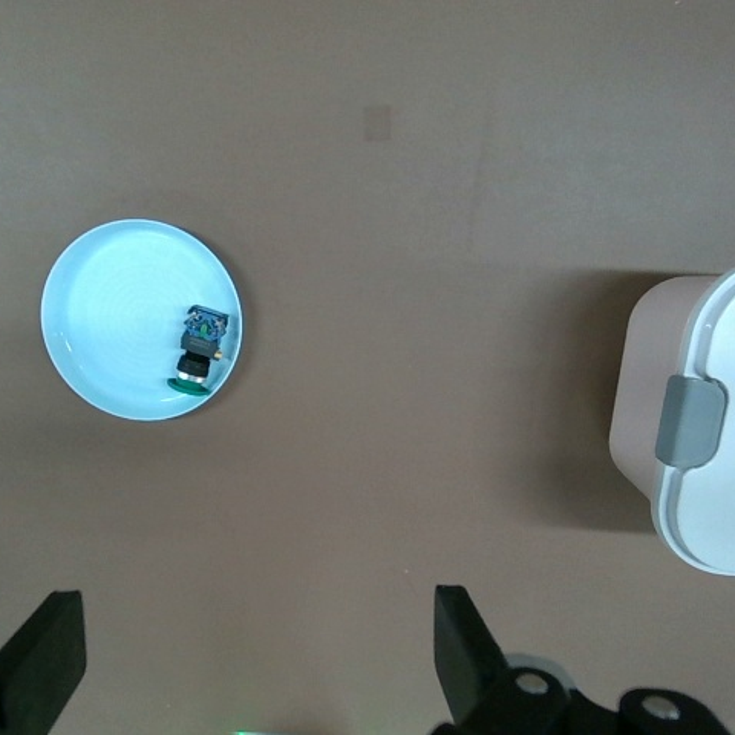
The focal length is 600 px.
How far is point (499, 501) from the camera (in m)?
0.58
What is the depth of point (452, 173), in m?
0.52
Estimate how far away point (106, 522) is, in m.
0.60
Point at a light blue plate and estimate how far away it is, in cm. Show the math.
Location: (120, 291)
Edge pixels: (68, 246), (214, 393)
Apparent size = √((214 - 68)² + (393 - 246)²) = 207 px
Physical size ≈ 18.4 cm
Distance = focal length · physical size / apparent size = 600 · 18.4 / 207 = 53.3 cm
